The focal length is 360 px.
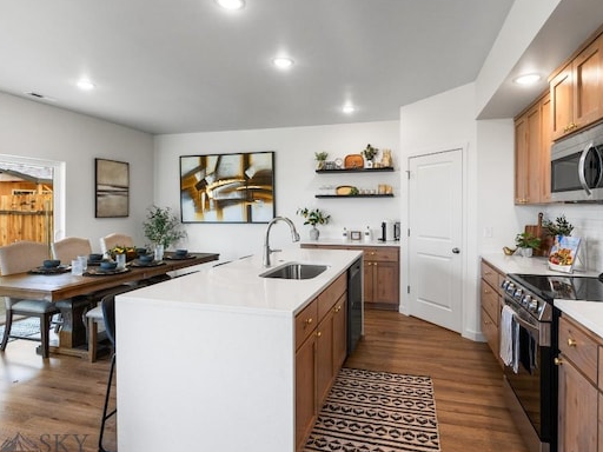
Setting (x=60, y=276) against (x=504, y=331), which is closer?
(x=504, y=331)

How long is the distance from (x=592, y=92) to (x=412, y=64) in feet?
5.49

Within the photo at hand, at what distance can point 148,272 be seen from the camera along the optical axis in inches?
144

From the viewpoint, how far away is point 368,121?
5.31 m

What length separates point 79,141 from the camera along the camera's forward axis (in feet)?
16.7

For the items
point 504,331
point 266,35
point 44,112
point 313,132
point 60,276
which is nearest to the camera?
point 504,331

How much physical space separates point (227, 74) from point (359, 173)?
2.54 m

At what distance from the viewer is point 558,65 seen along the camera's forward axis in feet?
7.19

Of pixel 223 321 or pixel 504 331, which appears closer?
pixel 223 321

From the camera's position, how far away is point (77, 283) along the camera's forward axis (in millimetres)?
2961

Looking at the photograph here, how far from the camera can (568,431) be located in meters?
1.56

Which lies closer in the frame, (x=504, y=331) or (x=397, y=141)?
(x=504, y=331)

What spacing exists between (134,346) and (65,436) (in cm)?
95

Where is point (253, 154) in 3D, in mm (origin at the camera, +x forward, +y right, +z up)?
(5879, -753, 1151)

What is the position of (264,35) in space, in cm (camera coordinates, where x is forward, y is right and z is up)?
(273, -27, 143)

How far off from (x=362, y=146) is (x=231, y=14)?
3.26m

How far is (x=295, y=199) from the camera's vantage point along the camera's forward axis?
573 centimetres

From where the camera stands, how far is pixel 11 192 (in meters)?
4.55

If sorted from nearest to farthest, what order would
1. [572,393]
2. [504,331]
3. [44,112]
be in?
[572,393]
[504,331]
[44,112]

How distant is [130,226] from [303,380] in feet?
16.5

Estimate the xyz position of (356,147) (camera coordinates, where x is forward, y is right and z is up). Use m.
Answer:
(5.42, 0.84, 1.19)

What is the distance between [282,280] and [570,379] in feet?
5.01

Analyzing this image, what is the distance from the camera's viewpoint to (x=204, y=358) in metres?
1.73
